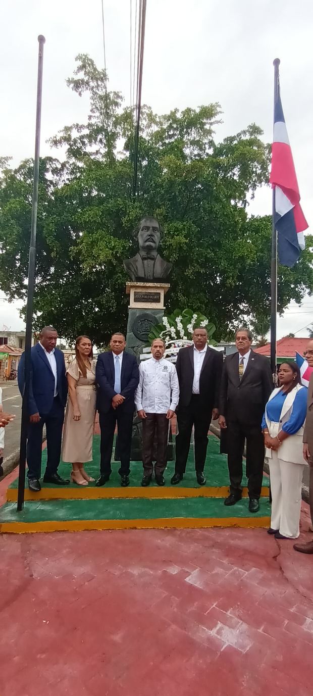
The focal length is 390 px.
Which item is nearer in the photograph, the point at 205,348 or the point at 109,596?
the point at 109,596

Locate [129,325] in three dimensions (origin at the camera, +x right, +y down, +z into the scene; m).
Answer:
(-0.42, -0.35, 5.95)

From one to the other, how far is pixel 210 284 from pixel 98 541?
10.9 meters

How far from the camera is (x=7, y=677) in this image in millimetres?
1857

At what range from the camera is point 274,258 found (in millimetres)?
4418

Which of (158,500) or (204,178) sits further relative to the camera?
(204,178)

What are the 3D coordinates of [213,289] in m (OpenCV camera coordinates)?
(1.98, -2.02, 13.34)

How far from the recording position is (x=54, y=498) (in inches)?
155

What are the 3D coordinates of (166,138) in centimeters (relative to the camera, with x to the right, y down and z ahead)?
(40, -799, 1474)

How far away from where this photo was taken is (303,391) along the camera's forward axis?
330 cm

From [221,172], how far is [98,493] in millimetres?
11907

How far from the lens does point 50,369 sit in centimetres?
401

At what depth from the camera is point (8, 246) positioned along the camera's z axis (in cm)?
1195

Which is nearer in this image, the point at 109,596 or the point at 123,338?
the point at 109,596

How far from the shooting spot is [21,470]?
3.61 m

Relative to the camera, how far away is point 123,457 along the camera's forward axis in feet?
13.7

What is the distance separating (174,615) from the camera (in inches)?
90.2

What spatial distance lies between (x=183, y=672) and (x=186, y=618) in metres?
0.37

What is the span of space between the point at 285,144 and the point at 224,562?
436 cm

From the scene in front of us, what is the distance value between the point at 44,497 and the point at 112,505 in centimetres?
73

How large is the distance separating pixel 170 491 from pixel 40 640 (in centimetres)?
211

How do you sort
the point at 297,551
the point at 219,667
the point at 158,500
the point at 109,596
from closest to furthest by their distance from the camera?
the point at 219,667
the point at 109,596
the point at 297,551
the point at 158,500

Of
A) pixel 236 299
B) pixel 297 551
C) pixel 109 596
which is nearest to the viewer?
pixel 109 596
